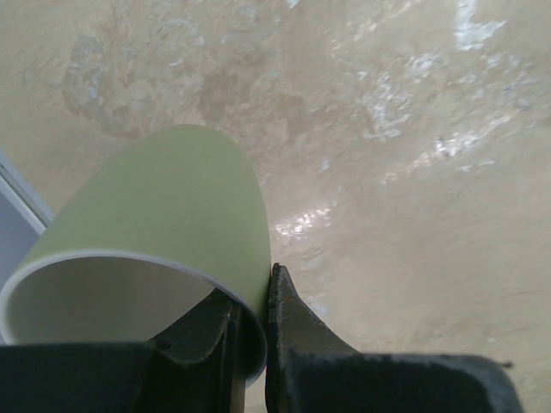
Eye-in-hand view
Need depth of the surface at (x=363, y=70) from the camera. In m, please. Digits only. 0.257
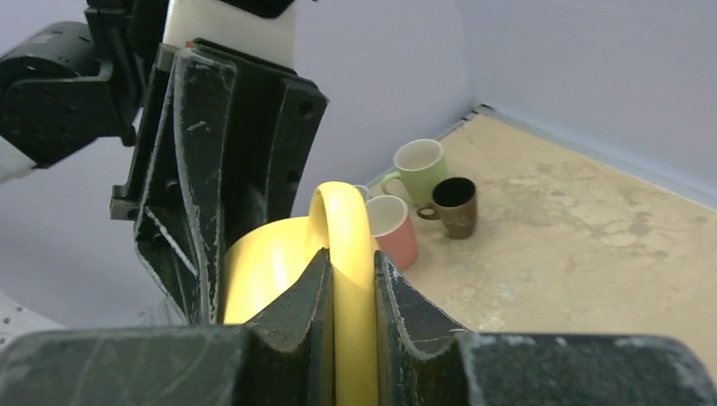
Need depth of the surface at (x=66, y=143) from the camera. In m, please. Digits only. 0.237
